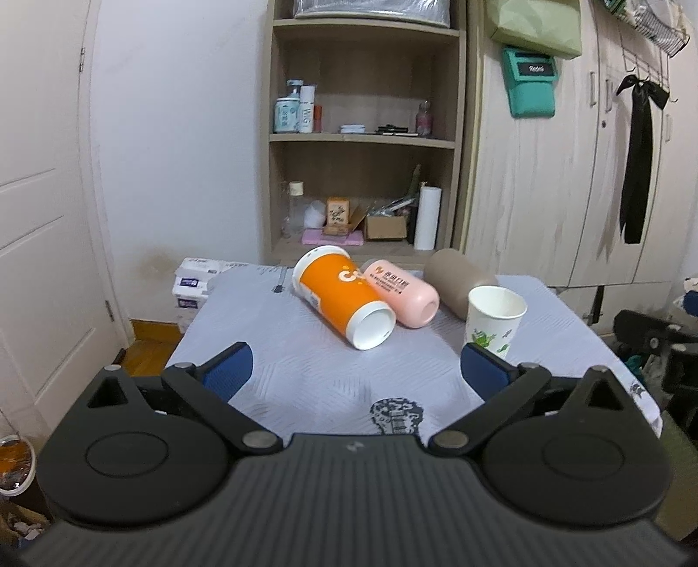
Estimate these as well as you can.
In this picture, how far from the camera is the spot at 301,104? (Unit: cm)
roughly 73.4 cm
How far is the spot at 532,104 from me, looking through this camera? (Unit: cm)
roughly 61.4 cm
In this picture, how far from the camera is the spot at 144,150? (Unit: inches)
roughly 40.5 in
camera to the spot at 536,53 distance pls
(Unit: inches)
roughly 21.5 in
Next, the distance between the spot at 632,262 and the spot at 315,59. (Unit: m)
roughly 1.274 m
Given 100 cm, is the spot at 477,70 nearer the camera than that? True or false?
true
